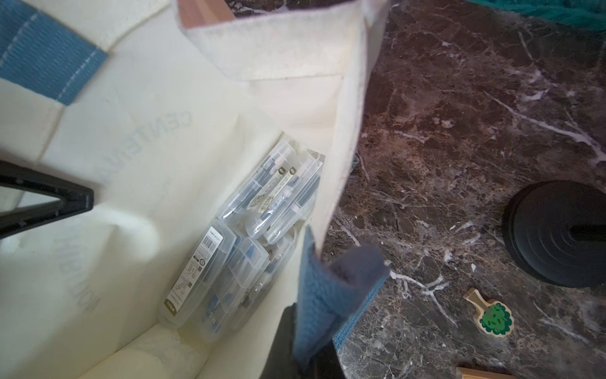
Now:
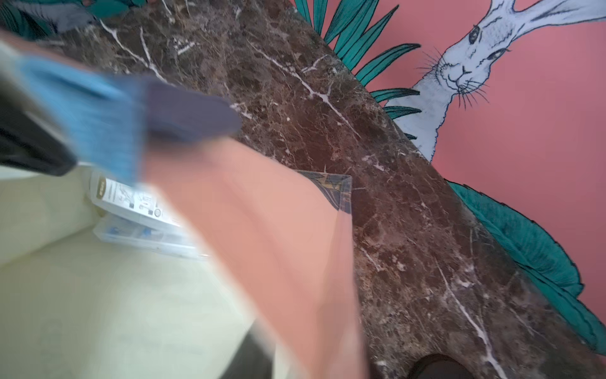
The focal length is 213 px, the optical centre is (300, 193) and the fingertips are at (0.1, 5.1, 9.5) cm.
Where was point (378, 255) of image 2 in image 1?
[417, 127]
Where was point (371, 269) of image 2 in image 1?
[414, 145]
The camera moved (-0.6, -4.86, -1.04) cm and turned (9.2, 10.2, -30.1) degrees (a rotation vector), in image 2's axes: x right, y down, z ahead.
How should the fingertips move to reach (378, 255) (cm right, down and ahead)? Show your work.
In image 1: (417, 127)
Lens distortion: small, but non-square pixels can throw off triangulation
Depth ≈ 32.9 cm
Right of the camera ≈ 12.2 cm
Down from the camera ≈ 8.9 cm
From the fingertips = (right, down, depth) - fingertips = (12.2, 8.9, 32.9) - (0.1, 5.1, 9.5) = (12.1, 3.8, 23.4) cm
Between the fingers? no
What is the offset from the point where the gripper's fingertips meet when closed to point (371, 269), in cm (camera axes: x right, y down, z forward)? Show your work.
In image 1: (414, 145)
Lens distortion: small, but non-square pixels can throw off triangulation
Depth ≈ 32.2 cm
Right of the camera ≈ 10.8 cm
Down from the camera ≈ 10.7 cm
From the fingertips = (right, down, depth) - fingertips = (10.8, 10.7, 32.2) - (0.1, 5.1, 9.5) = (10.7, 5.6, 22.7) cm
Between the fingers? no
